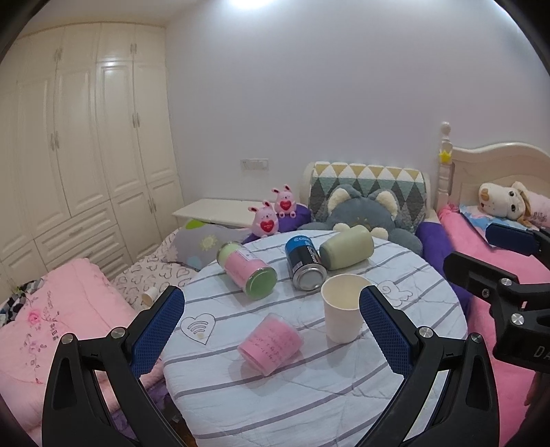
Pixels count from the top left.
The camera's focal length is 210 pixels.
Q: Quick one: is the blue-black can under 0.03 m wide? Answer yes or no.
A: no
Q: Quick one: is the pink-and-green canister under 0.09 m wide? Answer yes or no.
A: yes
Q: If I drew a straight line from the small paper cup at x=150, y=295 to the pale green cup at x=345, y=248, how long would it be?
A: 1.003 m
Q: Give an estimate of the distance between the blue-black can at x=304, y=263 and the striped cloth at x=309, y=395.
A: 0.224 m
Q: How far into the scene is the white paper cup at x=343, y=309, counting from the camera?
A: 0.226 m
